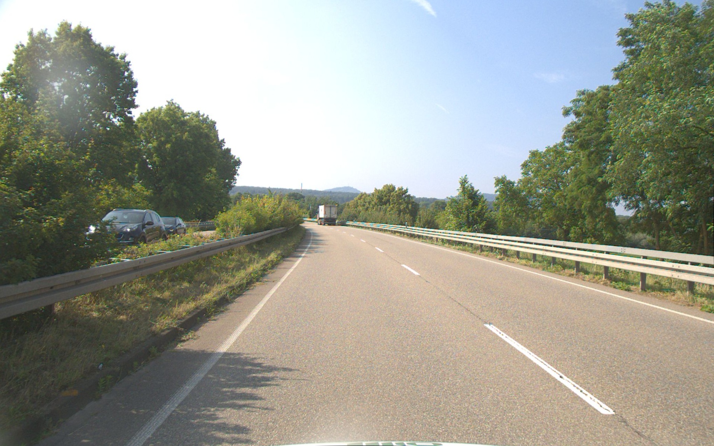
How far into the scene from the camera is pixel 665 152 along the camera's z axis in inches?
956

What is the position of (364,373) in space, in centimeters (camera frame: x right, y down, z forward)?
(1, 149, 608)

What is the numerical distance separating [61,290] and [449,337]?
4744 mm

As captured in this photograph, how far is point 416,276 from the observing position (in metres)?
16.1

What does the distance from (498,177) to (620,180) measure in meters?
30.7

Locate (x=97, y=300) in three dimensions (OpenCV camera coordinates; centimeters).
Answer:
(-363, 106, 824)

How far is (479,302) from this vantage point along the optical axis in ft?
36.7

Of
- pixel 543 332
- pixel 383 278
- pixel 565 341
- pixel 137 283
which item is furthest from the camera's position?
pixel 383 278

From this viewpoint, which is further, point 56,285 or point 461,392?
point 56,285

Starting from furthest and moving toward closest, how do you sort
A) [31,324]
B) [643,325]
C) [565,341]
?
[643,325], [565,341], [31,324]

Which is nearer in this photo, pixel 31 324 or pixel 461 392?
pixel 461 392

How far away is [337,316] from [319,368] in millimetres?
3263

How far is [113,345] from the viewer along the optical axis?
20.1ft

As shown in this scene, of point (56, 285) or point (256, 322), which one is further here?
point (256, 322)

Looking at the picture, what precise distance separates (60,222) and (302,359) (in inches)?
110

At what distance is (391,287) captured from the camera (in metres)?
13.5

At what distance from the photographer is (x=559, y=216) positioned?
180 feet

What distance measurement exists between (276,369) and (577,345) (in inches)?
151

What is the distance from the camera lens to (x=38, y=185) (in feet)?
20.2

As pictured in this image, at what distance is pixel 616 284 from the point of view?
15.6 metres

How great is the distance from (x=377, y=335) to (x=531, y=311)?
3.41 m

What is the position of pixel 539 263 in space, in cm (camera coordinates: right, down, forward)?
(643, 153, 2185)

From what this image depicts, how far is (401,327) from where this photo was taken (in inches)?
341
